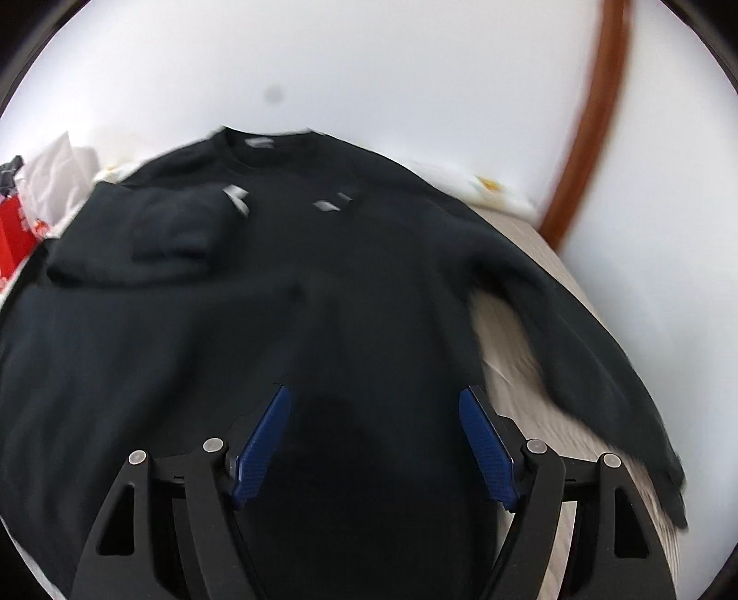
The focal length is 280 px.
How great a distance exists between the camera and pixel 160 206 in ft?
0.838

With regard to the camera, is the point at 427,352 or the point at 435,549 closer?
the point at 435,549

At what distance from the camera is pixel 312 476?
12.5 cm

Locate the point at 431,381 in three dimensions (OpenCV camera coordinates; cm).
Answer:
(3.9, 4.6, 18.3)

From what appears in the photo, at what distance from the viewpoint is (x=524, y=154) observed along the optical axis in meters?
0.456

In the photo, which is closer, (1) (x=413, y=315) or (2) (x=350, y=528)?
(2) (x=350, y=528)

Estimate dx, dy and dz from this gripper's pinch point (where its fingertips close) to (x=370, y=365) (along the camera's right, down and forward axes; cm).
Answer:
(-0.3, -0.2, 5.3)

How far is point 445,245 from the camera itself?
0.271m

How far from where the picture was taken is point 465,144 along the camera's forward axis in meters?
0.450

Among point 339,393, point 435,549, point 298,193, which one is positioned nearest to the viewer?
point 435,549

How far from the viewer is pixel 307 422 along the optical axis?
0.145 metres

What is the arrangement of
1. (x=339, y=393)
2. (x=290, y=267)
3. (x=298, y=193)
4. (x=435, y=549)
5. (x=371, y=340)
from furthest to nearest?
(x=298, y=193)
(x=290, y=267)
(x=371, y=340)
(x=339, y=393)
(x=435, y=549)

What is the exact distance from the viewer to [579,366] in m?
0.216

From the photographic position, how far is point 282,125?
0.415 m

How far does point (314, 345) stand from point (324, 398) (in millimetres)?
39

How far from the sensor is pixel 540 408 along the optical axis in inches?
7.79

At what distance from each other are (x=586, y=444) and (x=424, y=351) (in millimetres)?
174

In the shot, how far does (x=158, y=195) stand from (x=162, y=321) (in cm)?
25.7

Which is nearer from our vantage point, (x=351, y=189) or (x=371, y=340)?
(x=371, y=340)

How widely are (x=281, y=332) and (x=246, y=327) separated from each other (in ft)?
0.082

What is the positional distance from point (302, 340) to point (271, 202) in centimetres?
23.5

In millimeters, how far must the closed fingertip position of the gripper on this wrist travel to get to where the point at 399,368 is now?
59

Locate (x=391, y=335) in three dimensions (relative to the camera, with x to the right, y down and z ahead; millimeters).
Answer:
(13, 17, 205)

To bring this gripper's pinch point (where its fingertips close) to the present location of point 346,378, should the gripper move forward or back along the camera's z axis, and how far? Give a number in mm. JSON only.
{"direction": "forward", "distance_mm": 41}

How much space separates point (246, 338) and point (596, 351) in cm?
33.5

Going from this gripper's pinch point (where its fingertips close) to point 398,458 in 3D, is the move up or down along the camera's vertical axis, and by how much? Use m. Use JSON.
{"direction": "down", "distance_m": 0.044}

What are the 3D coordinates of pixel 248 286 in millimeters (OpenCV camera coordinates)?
(-98, -20, 208)
